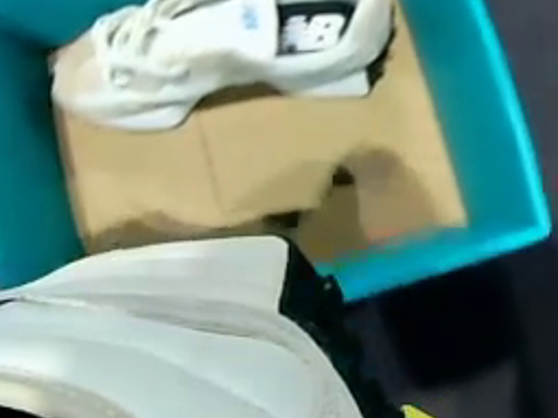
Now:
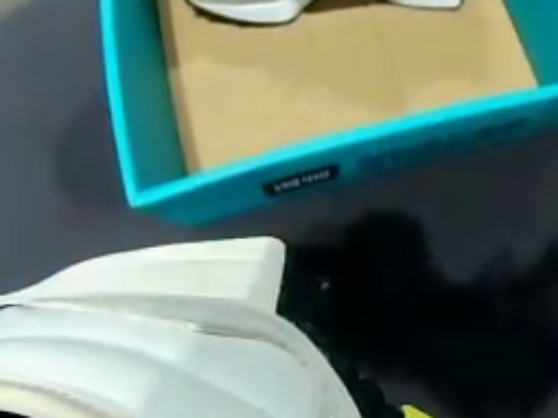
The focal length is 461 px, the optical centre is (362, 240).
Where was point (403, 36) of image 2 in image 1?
[305, 131]
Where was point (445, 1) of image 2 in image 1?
[351, 89]
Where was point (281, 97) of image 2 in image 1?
[172, 211]
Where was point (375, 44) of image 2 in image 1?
[269, 146]
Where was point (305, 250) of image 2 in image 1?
hidden
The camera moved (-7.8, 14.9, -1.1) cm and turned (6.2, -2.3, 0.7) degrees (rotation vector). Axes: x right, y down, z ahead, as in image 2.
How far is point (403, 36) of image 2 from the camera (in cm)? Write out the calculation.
Match in image 1: (305, 131)
Lens distortion: too large to triangulate
Estimated depth ~ 41.8 cm
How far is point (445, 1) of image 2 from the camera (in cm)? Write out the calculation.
Match in image 1: (351, 89)
Lens distortion: too large to triangulate
Estimated depth ~ 40.9 cm
